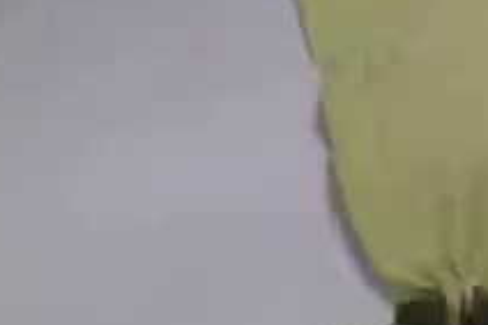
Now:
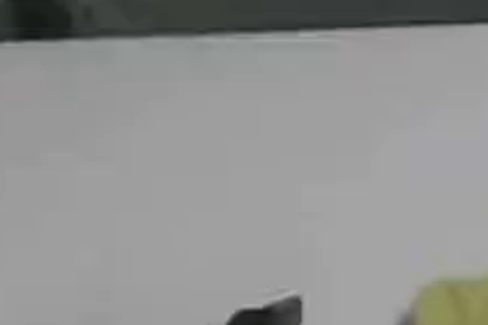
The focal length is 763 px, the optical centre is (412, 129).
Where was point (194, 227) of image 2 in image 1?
[83, 77]
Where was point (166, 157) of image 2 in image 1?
[57, 44]
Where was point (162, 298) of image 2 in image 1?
[63, 113]
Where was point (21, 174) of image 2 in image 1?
out of view
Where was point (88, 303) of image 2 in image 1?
[10, 122]
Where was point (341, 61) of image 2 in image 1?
out of view
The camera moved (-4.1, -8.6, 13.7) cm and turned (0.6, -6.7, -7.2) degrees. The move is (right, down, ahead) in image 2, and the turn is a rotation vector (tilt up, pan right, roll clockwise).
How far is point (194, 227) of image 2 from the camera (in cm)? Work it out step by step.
Match in image 1: (83, 77)
Lens distortion: small
Corrected for the turn = (83, 77) rotated by (-0.6, 6.7, 7.2) degrees = (192, 53)
Shift in y = 53 - 227 = -174 px
Pixels from centre = 53 - 129 = -76 px
Depth = (focal length * move down - pixels from centre * move ahead) / shift = (763 * (-8.6) - (-76) * 13.7) / (-174) = (-6561.8 - (-1041.2)) / (-174) = -5520.6 / (-174) = 31.7 cm
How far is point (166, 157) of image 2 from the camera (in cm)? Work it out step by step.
Match in image 1: (57, 44)
Lens distortion: small
Corrected for the turn = (57, 44) rotated by (-0.6, 6.7, 7.2) degrees = (173, 19)
Shift in y = 19 - 157 = -138 px
Pixels from centre = 19 - 129 = -110 px
Depth = (focal length * move down - pixels from centre * move ahead) / shift = (763 * (-8.6) - (-110) * 13.7) / (-138) = (-6561.8 - (-1507)) / (-138) = -5054.8 / (-138) = 36.6 cm
